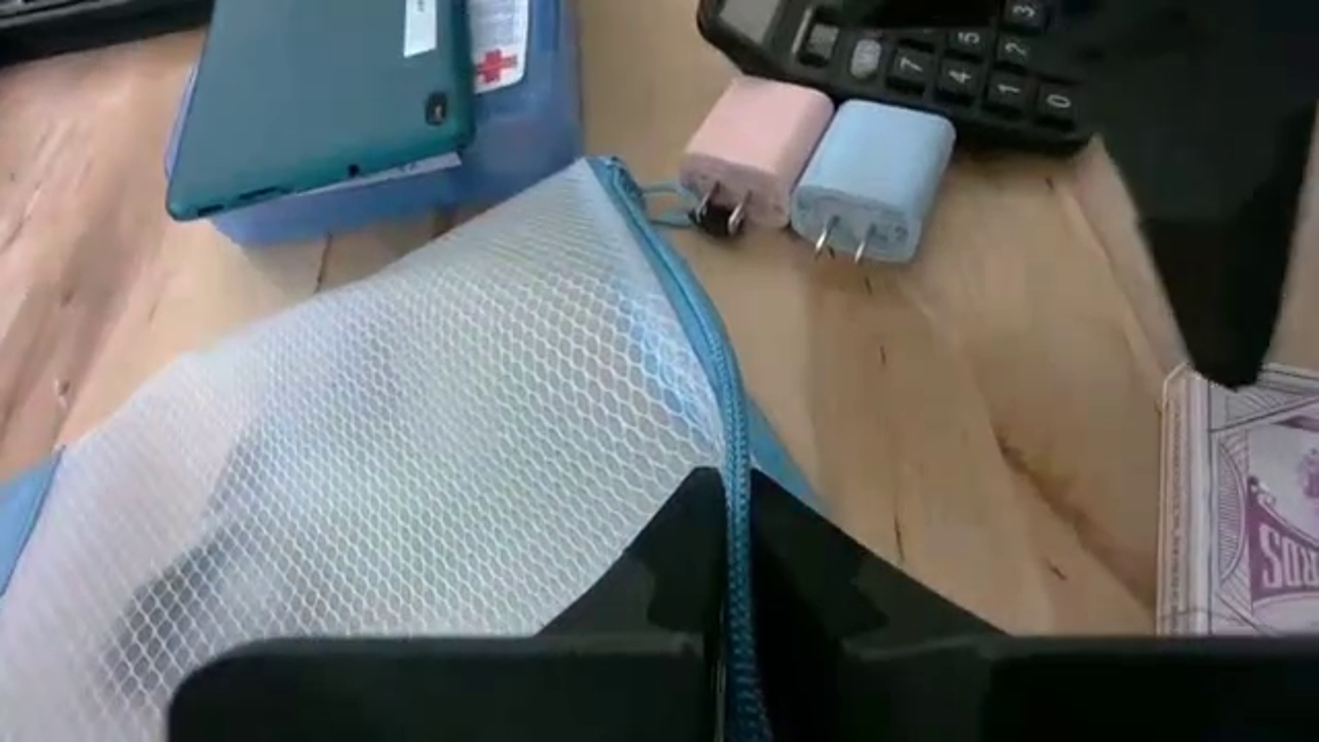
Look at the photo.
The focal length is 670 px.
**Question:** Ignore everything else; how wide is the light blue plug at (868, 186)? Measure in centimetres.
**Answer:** 4.2

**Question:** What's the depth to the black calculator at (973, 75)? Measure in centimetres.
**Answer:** 23.7

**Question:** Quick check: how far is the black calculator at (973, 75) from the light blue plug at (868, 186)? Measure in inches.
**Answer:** 2.7

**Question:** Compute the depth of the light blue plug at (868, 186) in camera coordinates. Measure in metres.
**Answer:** 0.216

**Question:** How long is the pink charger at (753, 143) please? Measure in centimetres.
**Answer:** 6.0

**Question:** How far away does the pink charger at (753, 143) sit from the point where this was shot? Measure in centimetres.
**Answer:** 23.1

